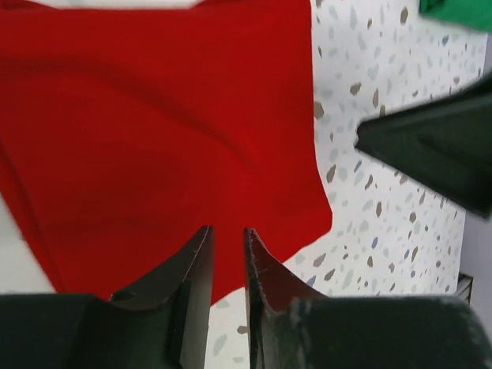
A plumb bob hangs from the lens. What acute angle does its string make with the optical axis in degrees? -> 38 degrees
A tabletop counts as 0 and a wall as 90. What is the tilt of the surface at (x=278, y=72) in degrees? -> 9 degrees
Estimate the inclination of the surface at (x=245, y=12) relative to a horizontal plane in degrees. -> 28 degrees
